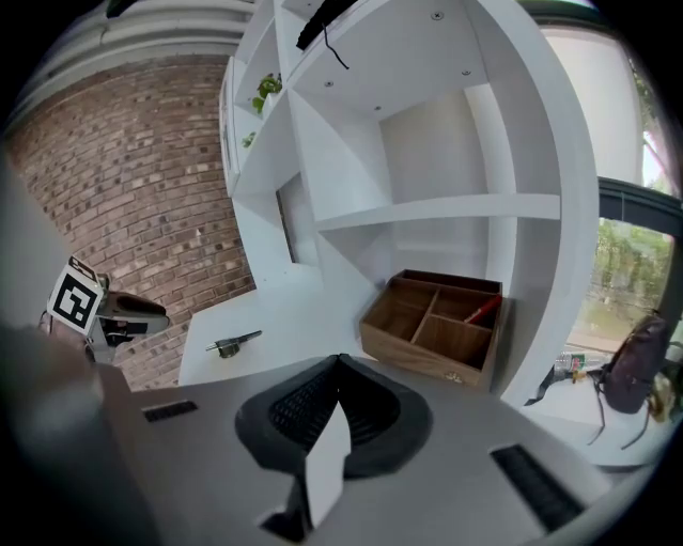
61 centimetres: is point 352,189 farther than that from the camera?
no
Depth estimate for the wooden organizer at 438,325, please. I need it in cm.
20.5 centimetres.
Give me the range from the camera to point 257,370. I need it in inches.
Roughly 11.2 inches from the viewpoint.
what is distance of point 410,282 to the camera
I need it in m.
That's 0.281 metres.
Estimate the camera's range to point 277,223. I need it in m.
I'd estimate 0.843 metres.
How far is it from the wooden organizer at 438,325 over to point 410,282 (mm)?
Approximately 96 millimetres.
